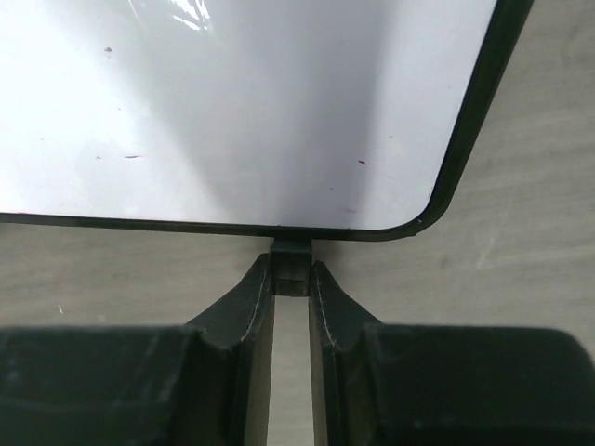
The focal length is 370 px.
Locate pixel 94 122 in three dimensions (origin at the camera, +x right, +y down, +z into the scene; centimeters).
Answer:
(-5.2, -2.5, 9.1)

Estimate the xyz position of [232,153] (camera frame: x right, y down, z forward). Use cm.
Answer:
(-1.7, -1.8, 9.6)

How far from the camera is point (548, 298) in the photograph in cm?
14.6

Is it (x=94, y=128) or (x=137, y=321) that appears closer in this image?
(x=94, y=128)

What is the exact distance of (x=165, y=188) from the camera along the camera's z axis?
0.109 metres

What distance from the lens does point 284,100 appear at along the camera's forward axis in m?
0.083

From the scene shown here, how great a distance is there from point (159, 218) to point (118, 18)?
0.203 feet

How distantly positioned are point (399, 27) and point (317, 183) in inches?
1.71

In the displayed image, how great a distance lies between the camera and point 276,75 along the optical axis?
79 mm

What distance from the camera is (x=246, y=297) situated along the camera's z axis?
9.9 cm

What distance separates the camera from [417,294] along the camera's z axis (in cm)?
15.2

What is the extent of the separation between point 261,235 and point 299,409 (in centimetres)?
10.4

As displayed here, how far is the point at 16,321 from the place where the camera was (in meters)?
0.182

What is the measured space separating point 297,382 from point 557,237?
0.127 meters

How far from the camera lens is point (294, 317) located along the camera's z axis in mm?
162

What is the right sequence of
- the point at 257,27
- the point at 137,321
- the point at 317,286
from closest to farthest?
the point at 257,27, the point at 317,286, the point at 137,321

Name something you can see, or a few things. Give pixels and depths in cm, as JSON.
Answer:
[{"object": "shiny whiteboard", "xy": [232, 111], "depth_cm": 8.6}]

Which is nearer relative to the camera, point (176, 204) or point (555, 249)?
point (176, 204)
